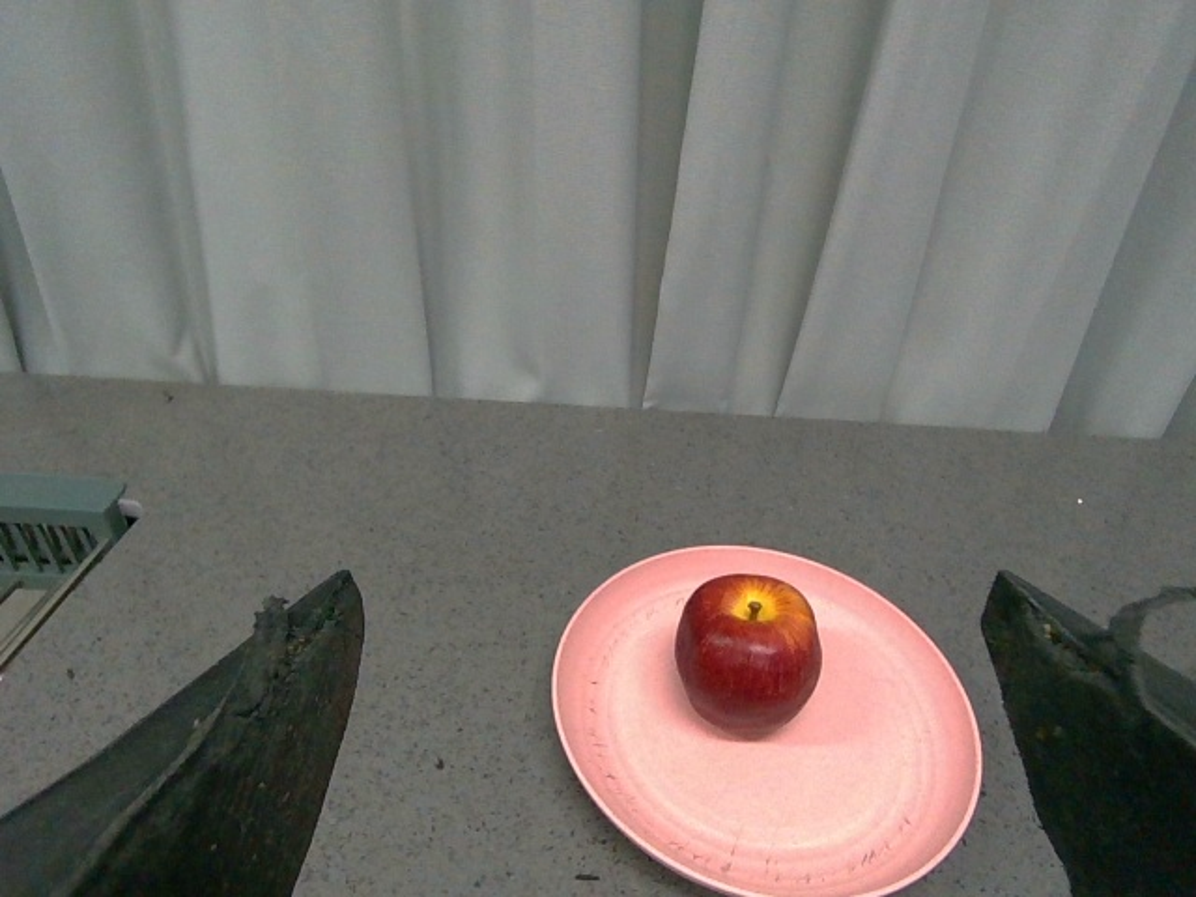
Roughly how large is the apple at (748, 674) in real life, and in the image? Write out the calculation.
True span ≈ 8.3 cm
Opposite edges: (748, 574), (748, 737)
Span in the image = 737 − 574 = 163 px
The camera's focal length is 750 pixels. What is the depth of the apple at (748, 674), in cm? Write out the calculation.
Distance = focal length × true span / span in the image = 750 × 8.3 / 163 = 38.2 cm
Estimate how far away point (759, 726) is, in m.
0.377
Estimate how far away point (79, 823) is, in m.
0.059
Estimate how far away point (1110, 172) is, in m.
0.579
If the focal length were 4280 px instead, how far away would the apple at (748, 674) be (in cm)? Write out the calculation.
Distance = focal length × true span / span in the image = 4280 × 8.3 / 163 = 217.9 cm
